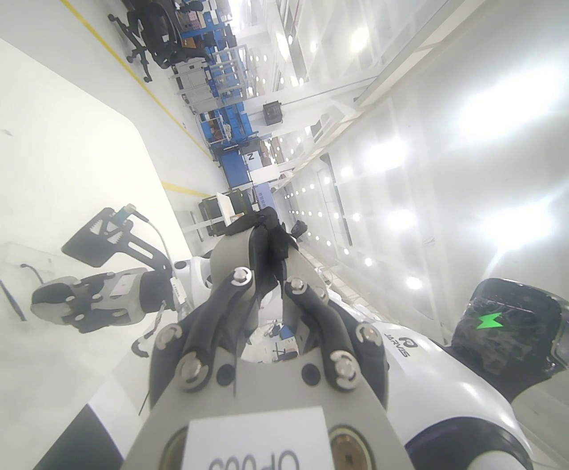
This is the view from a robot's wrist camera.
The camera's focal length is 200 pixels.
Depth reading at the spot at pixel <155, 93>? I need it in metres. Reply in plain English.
The depth is 3.01 meters.
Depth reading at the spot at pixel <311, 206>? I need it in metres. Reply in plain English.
The depth is 6.91 meters.
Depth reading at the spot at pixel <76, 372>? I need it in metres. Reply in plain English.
The depth is 0.29 meters.
